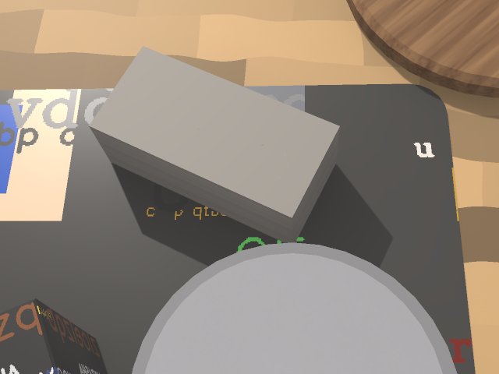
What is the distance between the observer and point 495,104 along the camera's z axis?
0.292 metres

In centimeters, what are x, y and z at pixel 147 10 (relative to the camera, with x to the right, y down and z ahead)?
(-5.0, -8.7, 32.6)

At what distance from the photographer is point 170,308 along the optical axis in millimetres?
154

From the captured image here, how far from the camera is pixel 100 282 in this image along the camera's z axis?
27.1cm

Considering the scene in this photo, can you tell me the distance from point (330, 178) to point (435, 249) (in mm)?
52

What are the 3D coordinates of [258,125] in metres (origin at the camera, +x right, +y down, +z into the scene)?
(0.003, -0.024, 0.258)

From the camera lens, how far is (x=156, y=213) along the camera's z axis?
28.2 cm

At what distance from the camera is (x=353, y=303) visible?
0.491ft

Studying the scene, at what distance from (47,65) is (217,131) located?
4.33 inches

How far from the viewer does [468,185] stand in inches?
10.91

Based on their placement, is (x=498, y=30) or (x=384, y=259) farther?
(x=498, y=30)

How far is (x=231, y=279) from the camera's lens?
0.154m

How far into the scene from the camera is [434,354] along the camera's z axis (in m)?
0.144

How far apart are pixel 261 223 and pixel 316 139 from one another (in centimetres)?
4.0

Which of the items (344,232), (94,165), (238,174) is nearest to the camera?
(238,174)

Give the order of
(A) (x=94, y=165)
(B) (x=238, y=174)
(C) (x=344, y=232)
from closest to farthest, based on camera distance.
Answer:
1. (B) (x=238, y=174)
2. (C) (x=344, y=232)
3. (A) (x=94, y=165)

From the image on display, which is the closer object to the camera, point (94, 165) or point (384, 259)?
point (384, 259)

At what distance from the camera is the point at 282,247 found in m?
0.159

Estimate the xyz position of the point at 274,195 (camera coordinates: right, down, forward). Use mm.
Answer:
(9, 3, 245)

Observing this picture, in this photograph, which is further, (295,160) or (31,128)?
(31,128)

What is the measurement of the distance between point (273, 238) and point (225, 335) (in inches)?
4.97

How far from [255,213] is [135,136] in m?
0.056
